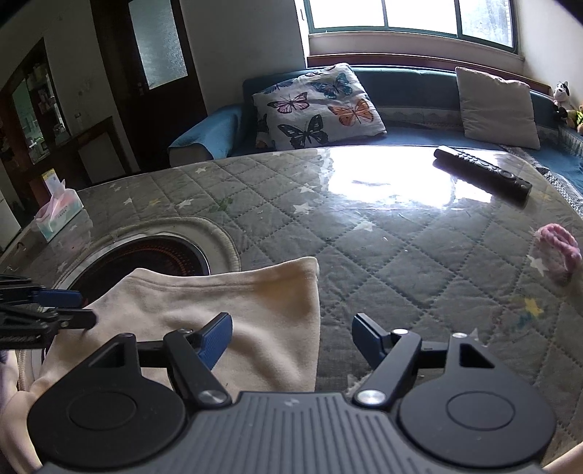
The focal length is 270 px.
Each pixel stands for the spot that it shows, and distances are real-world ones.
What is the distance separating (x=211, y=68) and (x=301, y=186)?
5.804 feet

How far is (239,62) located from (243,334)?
1.88 m

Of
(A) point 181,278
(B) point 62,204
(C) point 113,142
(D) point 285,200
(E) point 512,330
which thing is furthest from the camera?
(C) point 113,142

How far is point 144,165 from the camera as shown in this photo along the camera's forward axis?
84.77 inches

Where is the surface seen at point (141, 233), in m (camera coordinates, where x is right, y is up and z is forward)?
(-0.205, 0.027, 0.330)

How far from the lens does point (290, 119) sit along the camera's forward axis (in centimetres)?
123.5

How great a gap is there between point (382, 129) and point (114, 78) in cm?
220.5

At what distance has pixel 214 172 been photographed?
1.406ft

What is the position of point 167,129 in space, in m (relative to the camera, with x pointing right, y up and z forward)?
(-1.090, 1.078, 2.016)

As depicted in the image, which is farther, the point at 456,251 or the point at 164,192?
the point at 164,192

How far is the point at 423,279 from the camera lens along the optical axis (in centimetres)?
20.3

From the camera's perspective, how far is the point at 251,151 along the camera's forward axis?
1320mm

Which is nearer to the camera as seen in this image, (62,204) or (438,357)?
(438,357)

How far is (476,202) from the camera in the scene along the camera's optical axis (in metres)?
0.27

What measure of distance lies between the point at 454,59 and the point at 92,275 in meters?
2.68

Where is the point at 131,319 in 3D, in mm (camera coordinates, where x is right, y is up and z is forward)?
(-151, -63, 217)

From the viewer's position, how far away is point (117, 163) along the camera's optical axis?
2.10m

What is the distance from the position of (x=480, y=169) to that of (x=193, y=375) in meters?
0.41

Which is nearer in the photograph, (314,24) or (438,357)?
(438,357)

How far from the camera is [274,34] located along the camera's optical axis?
52.01 inches

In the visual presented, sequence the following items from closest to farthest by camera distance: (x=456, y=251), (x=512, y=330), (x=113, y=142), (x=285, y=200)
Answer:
(x=512, y=330), (x=456, y=251), (x=285, y=200), (x=113, y=142)

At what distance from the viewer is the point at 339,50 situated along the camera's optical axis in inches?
68.45

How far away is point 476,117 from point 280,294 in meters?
1.72
